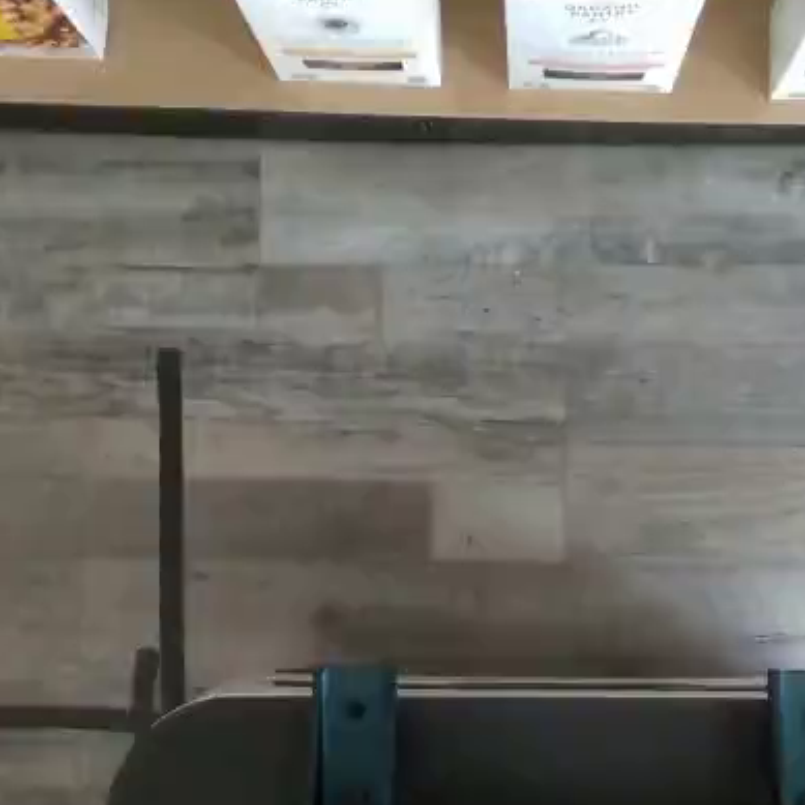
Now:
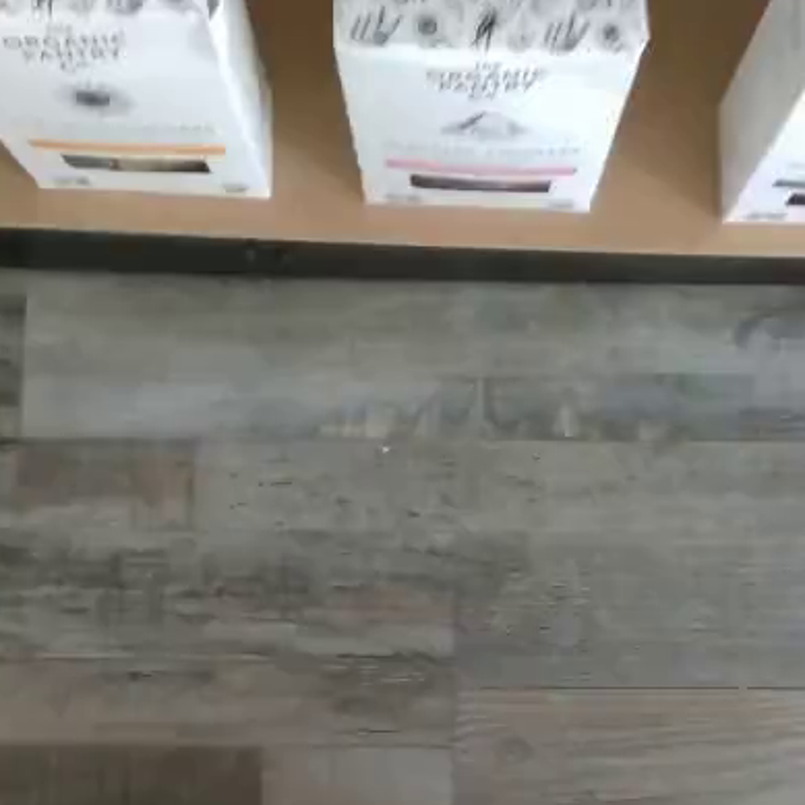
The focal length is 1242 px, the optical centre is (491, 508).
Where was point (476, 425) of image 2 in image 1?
[584, 254]
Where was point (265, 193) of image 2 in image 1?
[437, 82]
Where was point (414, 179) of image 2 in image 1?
[546, 72]
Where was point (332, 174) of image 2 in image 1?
[484, 68]
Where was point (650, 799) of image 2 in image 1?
[705, 522]
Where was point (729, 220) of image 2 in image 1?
[775, 98]
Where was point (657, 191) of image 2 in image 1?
[720, 76]
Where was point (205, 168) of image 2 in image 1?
[401, 67]
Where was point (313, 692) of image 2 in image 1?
[467, 445]
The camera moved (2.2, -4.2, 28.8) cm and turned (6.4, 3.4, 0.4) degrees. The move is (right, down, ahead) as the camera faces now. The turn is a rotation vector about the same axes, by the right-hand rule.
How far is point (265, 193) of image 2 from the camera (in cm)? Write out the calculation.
Same point in image 1: (437, 82)
Lens distortion: small
With the camera's turn undone = (437, 82) rotated by (-6.4, -3.4, -0.4) degrees = (363, 231)
Parallax in x = 363 - 265 = 98 px
Pixels from centre = 363 - 491 = -128 px
Depth = (focal length * move right - pixels from centre * move ahead) / parallax = (1242 * 2.2 - (-128) * 28.8) / 98 = (2732.4 - (-3686.4)) / 98 = 6418.8 / 98 = 65.5 cm
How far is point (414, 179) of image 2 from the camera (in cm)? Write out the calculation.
Same point in image 1: (546, 72)
Lens distortion: small
With the camera's turn undone = (546, 72) rotated by (-6.4, -3.4, -0.4) degrees = (469, 223)
Parallax in x = 469 - 414 = 55 px
Pixels from centre = 469 - 491 = -22 px
Depth = (focal length * move right - pixels from centre * move ahead) / parallax = (1242 * 2.2 - (-22) * 28.8) / 55 = (2732.4 - (-633.6)) / 55 = 3366 / 55 = 61.2 cm
